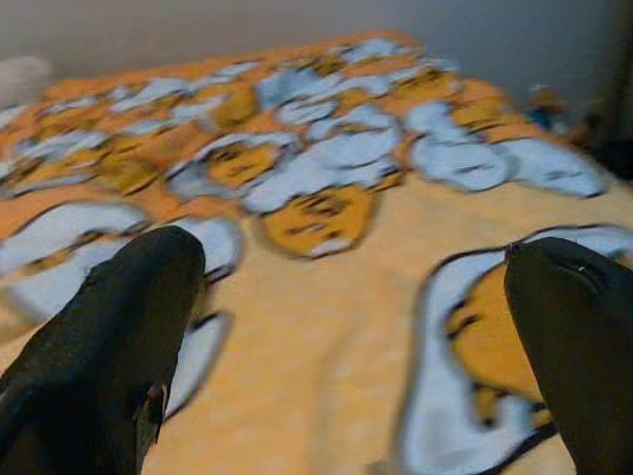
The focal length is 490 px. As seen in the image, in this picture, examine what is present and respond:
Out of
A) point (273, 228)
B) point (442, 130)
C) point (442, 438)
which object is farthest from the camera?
point (442, 130)

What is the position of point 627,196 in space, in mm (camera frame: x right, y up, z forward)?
(297, 40, 459)

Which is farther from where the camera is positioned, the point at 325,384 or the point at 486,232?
the point at 486,232

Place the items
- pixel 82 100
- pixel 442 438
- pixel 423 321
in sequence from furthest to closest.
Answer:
1. pixel 82 100
2. pixel 423 321
3. pixel 442 438

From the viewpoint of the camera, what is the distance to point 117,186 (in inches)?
23.37

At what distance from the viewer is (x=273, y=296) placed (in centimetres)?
39.2

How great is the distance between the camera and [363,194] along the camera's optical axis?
19.87 inches

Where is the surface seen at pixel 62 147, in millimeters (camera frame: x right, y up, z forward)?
(-422, 150, 797)

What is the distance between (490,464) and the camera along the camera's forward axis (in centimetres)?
26.0

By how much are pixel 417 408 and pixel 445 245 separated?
0.15 meters

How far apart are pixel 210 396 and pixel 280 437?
0.06 m

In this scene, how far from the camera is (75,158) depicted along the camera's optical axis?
0.73 m

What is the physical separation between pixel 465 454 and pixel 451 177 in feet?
1.00

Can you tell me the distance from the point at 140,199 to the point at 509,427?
0.46 m

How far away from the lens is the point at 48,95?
115.3 centimetres

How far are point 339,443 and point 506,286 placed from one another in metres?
0.21

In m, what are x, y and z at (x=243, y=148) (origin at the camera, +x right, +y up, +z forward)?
(-0.103, 0.126, 0.684)

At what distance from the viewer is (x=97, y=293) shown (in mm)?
73

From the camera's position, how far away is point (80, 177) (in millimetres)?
597

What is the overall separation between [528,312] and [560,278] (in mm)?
14

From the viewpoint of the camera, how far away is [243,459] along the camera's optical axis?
0.935ft

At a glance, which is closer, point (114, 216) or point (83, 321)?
point (83, 321)
